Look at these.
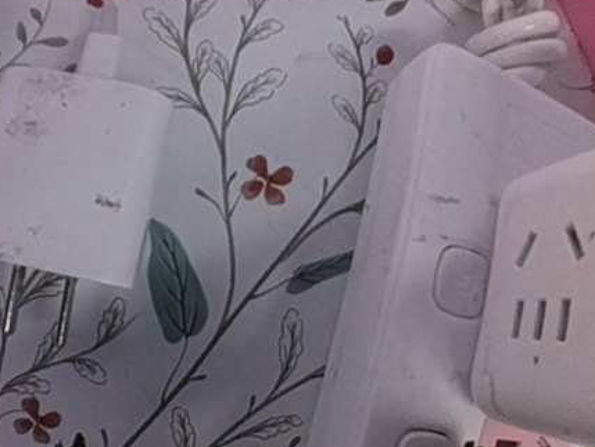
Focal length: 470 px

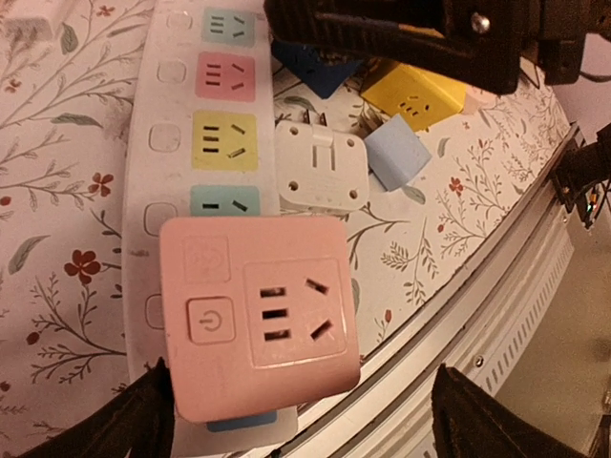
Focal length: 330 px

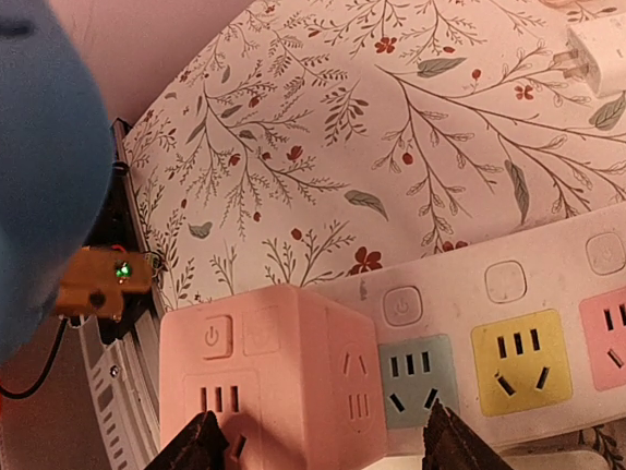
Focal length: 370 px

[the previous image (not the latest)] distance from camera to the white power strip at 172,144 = 14.7cm
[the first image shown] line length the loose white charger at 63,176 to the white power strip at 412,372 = 8.2cm
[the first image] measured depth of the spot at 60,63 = 11.5cm
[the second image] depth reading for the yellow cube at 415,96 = 21.4cm
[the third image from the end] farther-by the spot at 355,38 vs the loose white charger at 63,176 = 5.4cm
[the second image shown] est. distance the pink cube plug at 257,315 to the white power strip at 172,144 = 10.1cm
